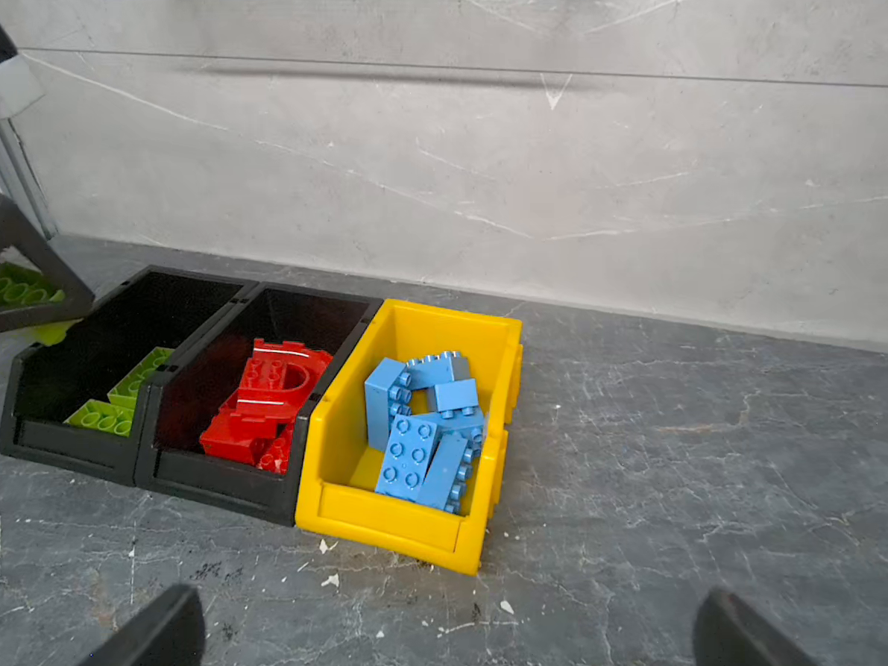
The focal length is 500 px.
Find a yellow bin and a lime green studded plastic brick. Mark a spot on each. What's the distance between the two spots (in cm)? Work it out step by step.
Yellow bin: pixel (410, 330), depth ≈ 42.7 cm
Lime green studded plastic brick: pixel (97, 414), depth ≈ 40.3 cm
Gap in the image plane ≈ 25.6 cm
Depth gap = 42.7 − 40.3 = 2.4 cm
Total distance = √(gap in the image plane² + depth gap²) = √(25.6² + 2.4²) = 25.7 cm
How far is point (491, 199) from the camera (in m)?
0.575
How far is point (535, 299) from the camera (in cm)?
62.1
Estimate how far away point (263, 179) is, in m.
0.637
